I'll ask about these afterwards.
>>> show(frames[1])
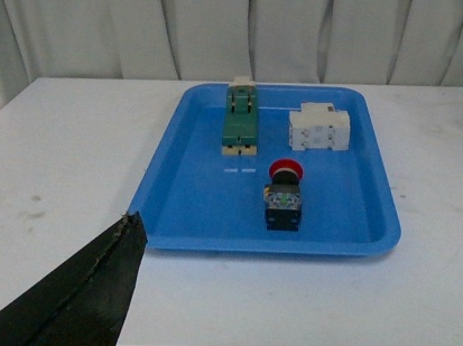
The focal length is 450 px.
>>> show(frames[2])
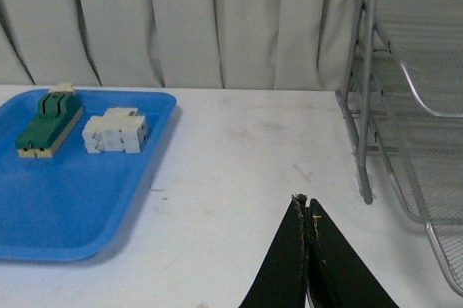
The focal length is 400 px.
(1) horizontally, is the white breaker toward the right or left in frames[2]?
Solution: Left
